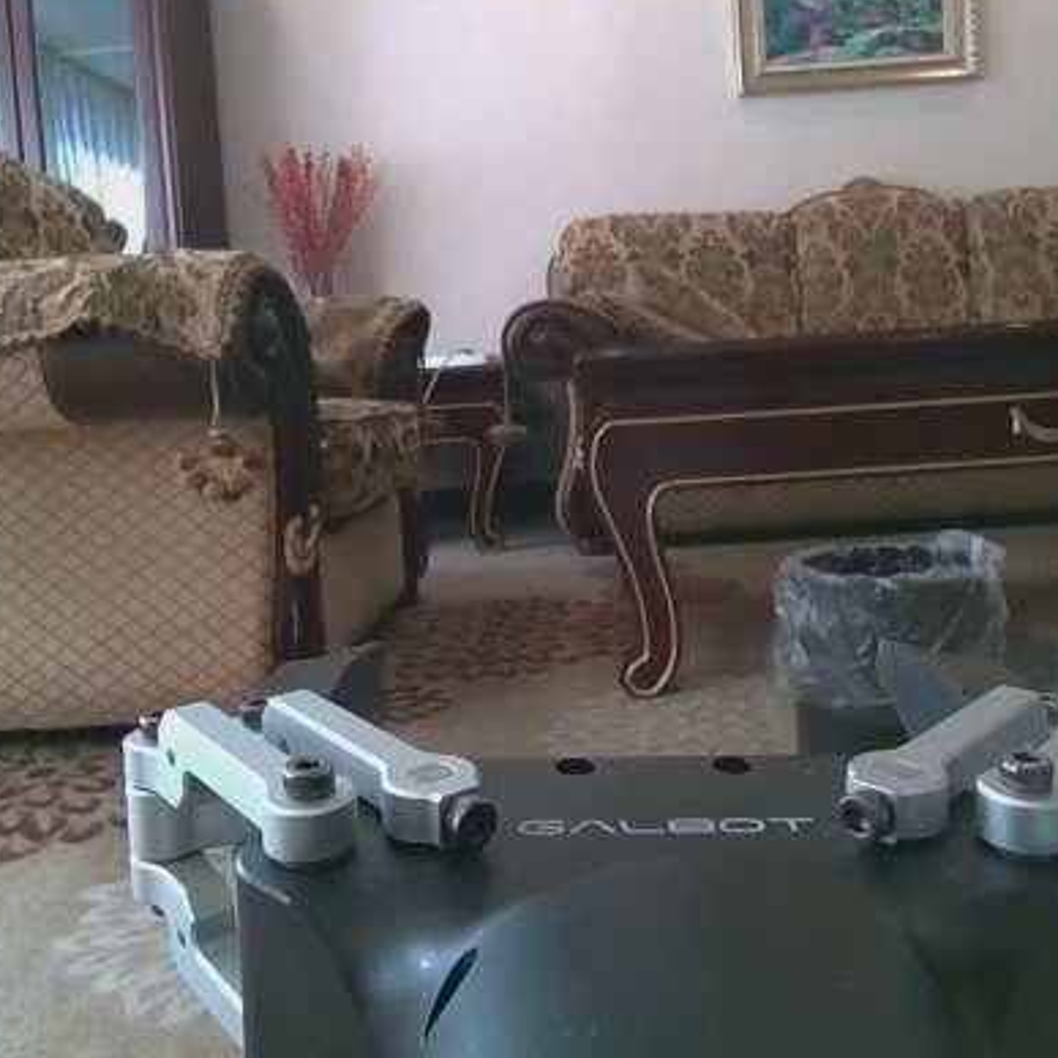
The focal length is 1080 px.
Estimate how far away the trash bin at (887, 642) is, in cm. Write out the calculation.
True size ≈ 21.9 cm
Opposite edges: (776, 656), (1003, 629)
Size in pixels = sqrt((1003 - 776)^2 + (656 - 629)^2) = 229 px
Distance = focal length * true size / size in pixels = 1080 * 21.9 / 229 = 103.3 cm
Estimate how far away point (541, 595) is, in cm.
227.3
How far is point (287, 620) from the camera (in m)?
1.410
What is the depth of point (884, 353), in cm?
147.8
